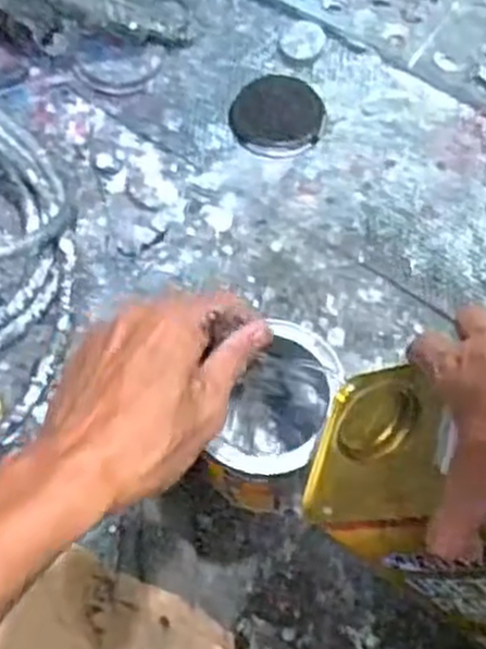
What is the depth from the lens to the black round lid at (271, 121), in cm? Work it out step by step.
Edges: (228, 114), (326, 114)
Physical size parallel to the image plane ≈ 9.4 cm
Size in pixels = 326 − 228 = 98 px
Focal length ≈ 850 px
Depth = focal length × physical size ÷ size in pixels = 850 × 9.4 ÷ 98 = 81.5 cm
